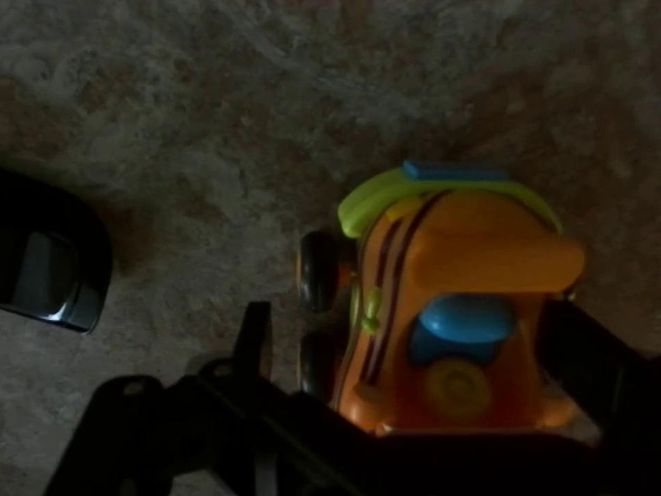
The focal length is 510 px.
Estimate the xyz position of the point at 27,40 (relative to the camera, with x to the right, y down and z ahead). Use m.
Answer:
(-0.095, -0.065, 0.156)

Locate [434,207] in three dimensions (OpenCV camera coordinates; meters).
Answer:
(0.029, -0.011, 0.141)

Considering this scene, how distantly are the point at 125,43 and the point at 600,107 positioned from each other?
0.162 metres

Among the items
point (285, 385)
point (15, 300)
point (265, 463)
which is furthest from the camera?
point (285, 385)

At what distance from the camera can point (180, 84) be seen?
0.165 meters

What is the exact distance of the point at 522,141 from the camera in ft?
0.601

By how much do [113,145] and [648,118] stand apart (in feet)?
0.616

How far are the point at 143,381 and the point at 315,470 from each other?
1.84 inches

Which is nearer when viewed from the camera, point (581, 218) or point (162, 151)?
point (162, 151)

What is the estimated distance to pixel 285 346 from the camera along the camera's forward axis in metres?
0.208

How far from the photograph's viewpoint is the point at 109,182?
0.175m

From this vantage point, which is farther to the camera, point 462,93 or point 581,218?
point 581,218

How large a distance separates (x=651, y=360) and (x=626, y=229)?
3.76 inches

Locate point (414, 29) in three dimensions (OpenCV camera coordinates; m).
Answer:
(0.027, -0.071, 0.165)

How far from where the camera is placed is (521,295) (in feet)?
0.475

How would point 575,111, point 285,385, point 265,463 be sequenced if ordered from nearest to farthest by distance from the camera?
1. point 265,463
2. point 575,111
3. point 285,385

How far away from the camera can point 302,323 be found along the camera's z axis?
20.4 cm

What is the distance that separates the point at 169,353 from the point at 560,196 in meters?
0.165

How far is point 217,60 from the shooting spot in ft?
0.537

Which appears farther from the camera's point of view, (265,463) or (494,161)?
(494,161)

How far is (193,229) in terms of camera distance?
18.5cm

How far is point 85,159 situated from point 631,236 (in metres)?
0.206

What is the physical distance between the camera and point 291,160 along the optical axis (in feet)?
0.585
